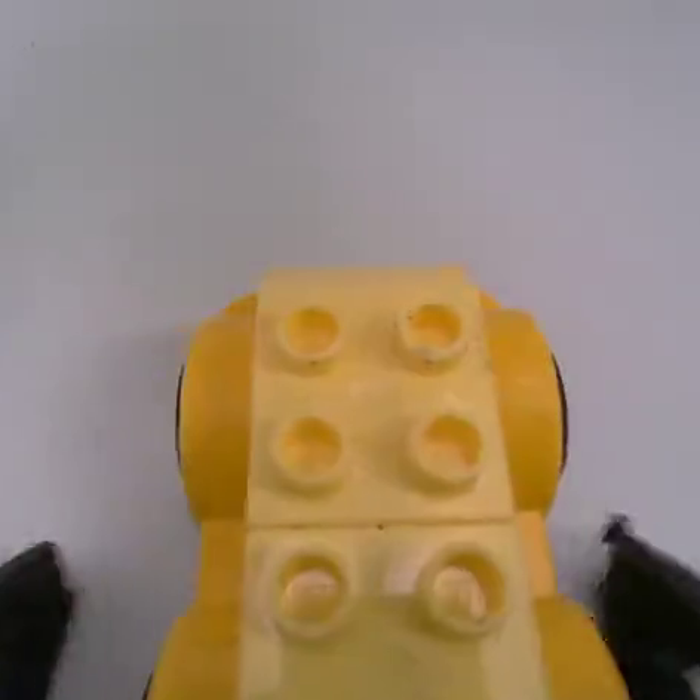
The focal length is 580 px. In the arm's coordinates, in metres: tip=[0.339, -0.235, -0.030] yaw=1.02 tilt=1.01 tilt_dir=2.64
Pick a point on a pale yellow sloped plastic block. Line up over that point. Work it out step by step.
Pale yellow sloped plastic block: pixel (377, 430)
Where the gripper would land: (336, 571)
Error right in the image ≈ 0.008 m
Error up in the image ≈ 0.010 m
Image right, in the arm's axes = (cos(yaw), sin(yaw)) = (cos(1.02), sin(1.02)) = (0.523, 0.852)
Image up, in the arm's axes = (-sin(yaw), cos(yaw)) = (-0.852, 0.523)
Move = error right × image right + error up × image up = 0.008 × (0.523, 0.852) + 0.010 × (-0.852, 0.523) = (-0.004, 0.012) m
Target = tip + move = (0.339, -0.235) + (-0.004, 0.012) = (0.335, -0.223) m
Length of the move = √((-0.004)² + 0.012²) = 0.013 m
Lined up before moving (within 0.02 m)? 0.013 < 0.02, so yes
